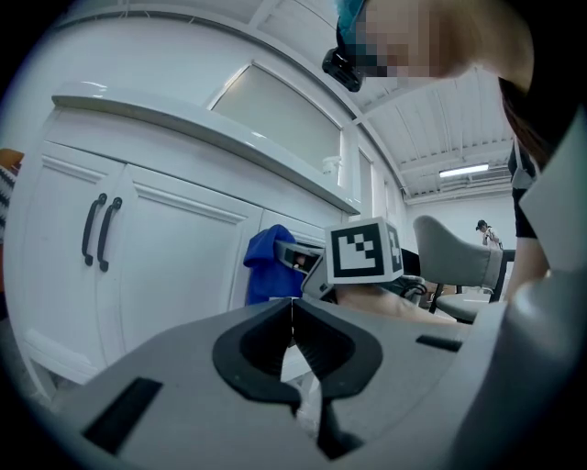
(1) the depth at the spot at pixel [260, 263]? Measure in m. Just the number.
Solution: 0.228
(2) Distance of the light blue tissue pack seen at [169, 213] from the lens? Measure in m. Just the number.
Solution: Not in the image
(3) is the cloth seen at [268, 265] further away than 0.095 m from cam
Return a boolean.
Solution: True
